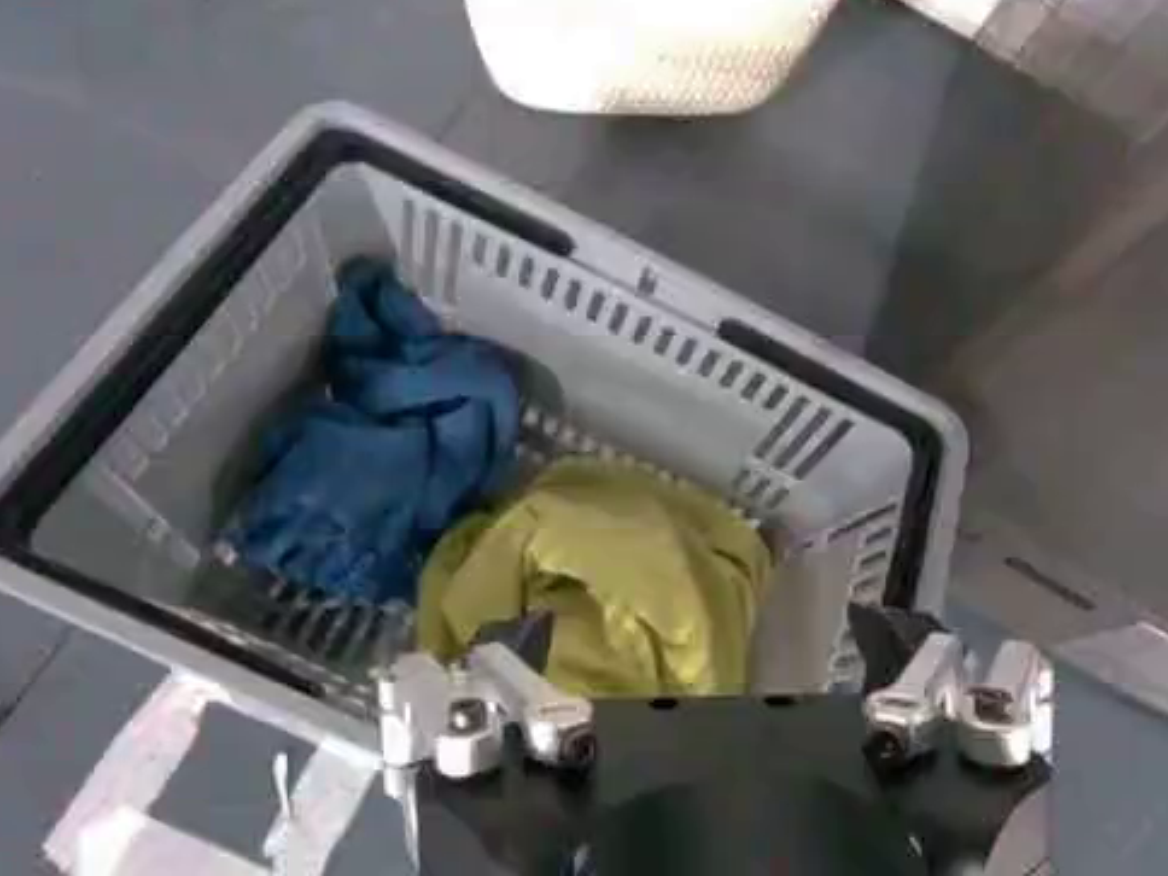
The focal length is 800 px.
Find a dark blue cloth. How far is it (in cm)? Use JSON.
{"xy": [392, 452], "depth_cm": 51.5}
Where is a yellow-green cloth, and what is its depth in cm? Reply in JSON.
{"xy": [616, 551], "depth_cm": 51.5}
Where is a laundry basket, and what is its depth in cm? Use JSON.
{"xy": [676, 380], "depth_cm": 54.9}
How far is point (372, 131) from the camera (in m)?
0.499
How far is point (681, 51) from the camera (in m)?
0.718
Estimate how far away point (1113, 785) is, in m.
0.683
